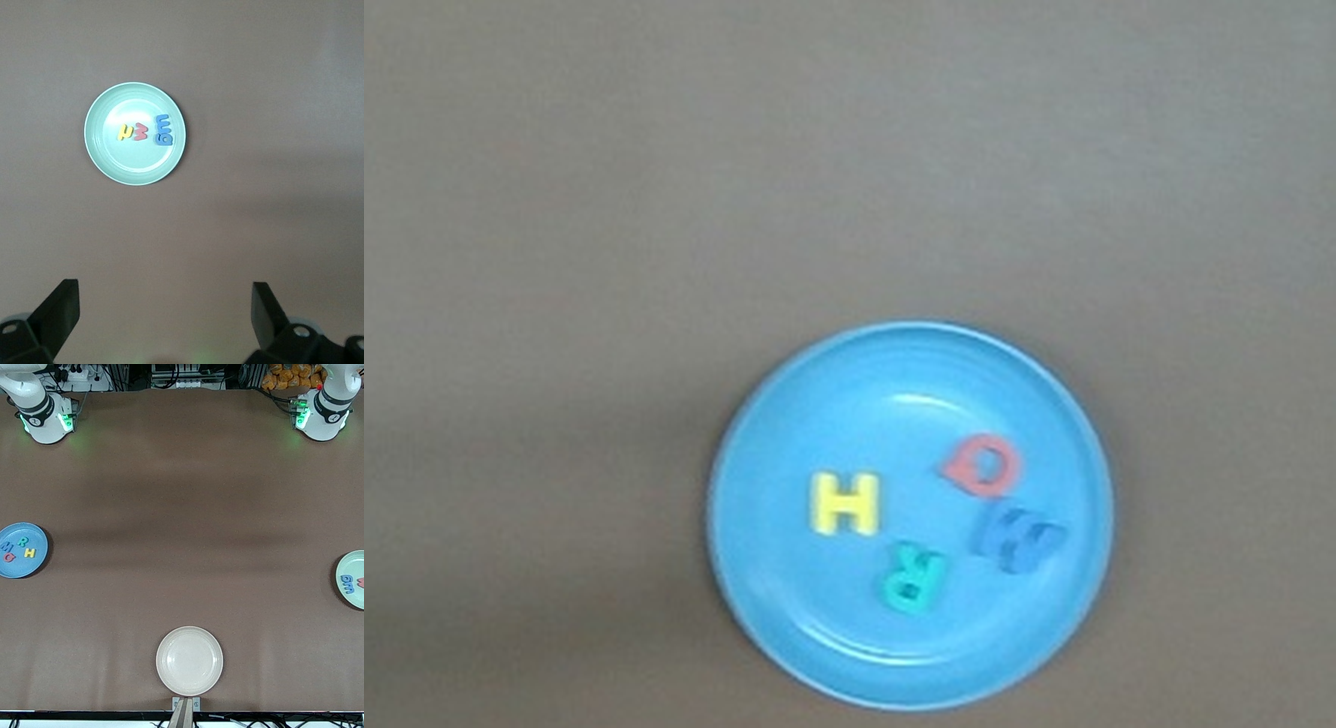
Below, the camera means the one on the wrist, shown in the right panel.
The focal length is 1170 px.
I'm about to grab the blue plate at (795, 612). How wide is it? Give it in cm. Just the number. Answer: 20.1
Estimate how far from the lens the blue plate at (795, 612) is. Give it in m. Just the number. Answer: 0.597
